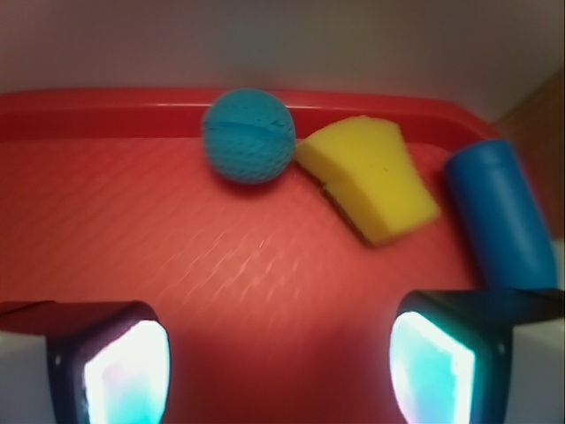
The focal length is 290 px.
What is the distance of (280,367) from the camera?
12.7cm

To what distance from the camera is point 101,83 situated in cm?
14.2

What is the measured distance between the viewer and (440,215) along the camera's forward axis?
155mm

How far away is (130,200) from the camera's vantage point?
14.1 centimetres

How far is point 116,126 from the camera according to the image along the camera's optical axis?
0.15 meters

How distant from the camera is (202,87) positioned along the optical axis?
0.485 feet

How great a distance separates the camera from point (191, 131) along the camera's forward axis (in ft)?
0.50

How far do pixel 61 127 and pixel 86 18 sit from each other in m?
0.06

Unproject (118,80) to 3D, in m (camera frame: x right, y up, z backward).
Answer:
(-0.075, 0.068, -0.142)

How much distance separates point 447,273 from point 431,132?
76 millimetres

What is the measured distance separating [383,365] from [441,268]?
0.189ft

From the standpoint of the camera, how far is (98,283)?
0.13 m

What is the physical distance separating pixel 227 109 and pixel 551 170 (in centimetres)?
15.9

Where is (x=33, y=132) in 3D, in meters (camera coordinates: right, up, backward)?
(-0.122, 0.044, -0.141)

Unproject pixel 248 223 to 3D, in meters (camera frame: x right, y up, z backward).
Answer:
(-0.010, -0.003, -0.144)

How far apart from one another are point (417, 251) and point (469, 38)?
0.10m

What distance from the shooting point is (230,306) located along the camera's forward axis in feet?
0.43

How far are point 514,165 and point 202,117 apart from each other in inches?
5.97
